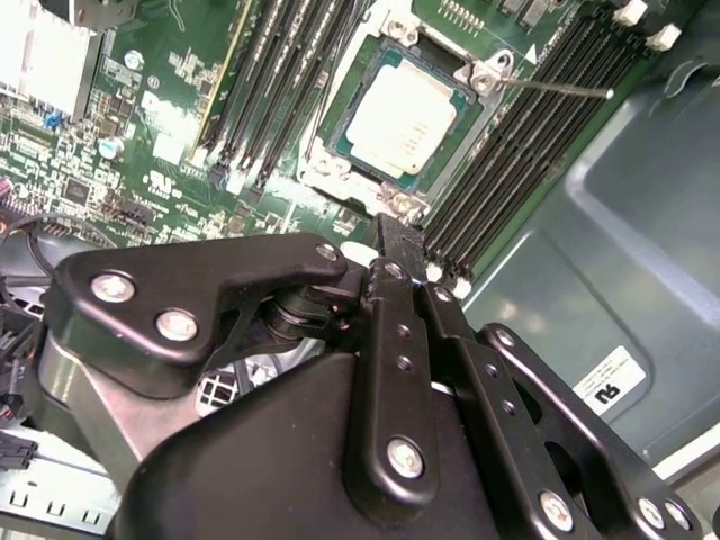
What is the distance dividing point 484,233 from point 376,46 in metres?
0.113

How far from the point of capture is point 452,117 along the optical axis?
211mm

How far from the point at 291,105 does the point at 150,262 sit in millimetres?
152

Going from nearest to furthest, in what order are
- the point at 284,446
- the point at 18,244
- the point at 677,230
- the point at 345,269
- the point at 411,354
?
the point at 284,446 → the point at 411,354 → the point at 345,269 → the point at 677,230 → the point at 18,244

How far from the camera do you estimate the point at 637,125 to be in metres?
0.209

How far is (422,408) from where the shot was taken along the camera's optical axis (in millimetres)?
75

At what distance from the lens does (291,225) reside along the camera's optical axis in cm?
24.7

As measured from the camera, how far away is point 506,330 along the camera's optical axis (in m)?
0.128

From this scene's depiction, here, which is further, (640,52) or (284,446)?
(640,52)

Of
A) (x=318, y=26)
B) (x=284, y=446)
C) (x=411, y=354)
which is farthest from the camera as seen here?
(x=318, y=26)

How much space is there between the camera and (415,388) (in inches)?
3.13

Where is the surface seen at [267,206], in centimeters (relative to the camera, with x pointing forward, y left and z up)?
(24.1, 4.9, 3.3)

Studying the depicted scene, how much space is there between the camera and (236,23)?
0.195 m

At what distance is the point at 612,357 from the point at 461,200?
0.358 feet

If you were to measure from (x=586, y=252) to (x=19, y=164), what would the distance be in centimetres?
28.1

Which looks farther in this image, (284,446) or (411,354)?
(411,354)

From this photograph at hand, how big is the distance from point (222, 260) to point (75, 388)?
34 millimetres

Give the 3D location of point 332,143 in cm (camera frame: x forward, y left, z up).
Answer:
(21.9, 1.3, 6.1)

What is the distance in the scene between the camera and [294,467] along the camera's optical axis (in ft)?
0.202

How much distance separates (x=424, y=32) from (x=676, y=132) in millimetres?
116

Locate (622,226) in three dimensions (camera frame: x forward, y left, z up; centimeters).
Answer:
(18.9, -11.3, 1.8)

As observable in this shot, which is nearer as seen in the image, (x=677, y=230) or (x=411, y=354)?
(x=411, y=354)

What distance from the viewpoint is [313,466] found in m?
0.063
